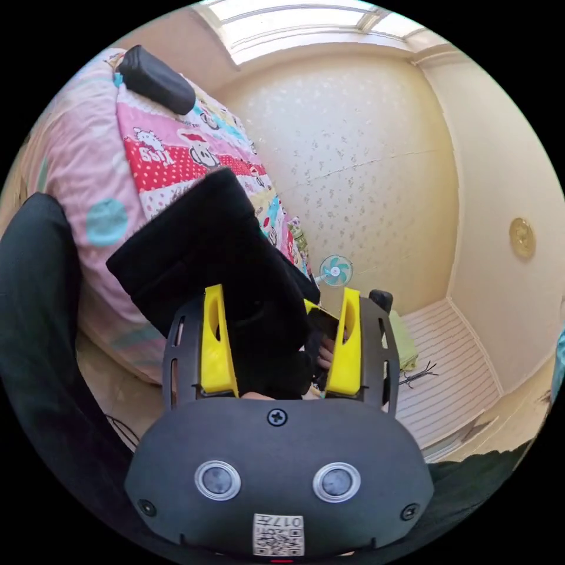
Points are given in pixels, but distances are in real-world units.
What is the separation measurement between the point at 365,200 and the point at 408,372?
2.244 metres

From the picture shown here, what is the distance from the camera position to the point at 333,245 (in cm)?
179.0

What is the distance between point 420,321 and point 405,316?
28.2cm

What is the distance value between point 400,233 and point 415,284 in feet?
3.047

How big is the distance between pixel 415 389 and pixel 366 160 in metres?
2.760

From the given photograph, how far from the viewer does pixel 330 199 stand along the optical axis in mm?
1506

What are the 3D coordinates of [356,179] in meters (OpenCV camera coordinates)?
(0.697, -1.096, 1.359)

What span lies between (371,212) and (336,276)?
0.809 m

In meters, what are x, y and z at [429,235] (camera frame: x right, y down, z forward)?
(1.838, -0.685, 1.593)

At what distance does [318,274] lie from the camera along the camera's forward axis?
6.468 feet

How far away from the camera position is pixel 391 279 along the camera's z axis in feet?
6.623

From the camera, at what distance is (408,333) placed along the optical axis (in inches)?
76.28

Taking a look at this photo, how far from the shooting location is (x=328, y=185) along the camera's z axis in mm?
1426

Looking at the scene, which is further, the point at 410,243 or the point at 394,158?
the point at 410,243

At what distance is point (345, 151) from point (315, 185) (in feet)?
1.552

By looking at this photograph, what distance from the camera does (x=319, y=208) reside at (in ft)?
5.124

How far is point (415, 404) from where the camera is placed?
140.5cm

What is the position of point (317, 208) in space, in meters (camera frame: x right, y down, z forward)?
(0.315, -0.826, 1.562)

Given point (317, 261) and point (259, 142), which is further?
point (317, 261)

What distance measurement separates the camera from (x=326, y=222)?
1.641m
